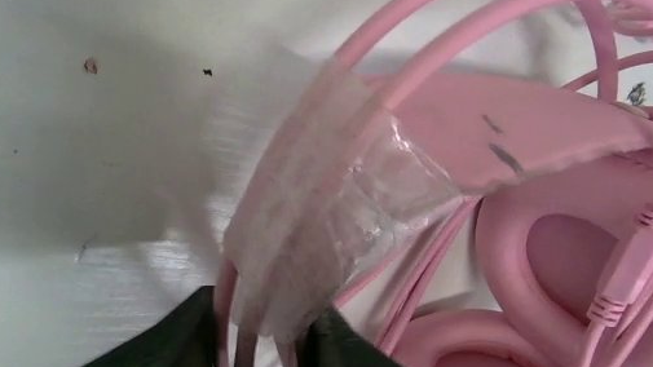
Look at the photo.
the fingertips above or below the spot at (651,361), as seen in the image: above
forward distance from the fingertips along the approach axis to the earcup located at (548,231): 5 centimeters
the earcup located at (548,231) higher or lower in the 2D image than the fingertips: higher
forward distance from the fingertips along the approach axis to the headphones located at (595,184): 4 centimeters
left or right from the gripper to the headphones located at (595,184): right
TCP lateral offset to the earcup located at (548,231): 11 centimeters to the right
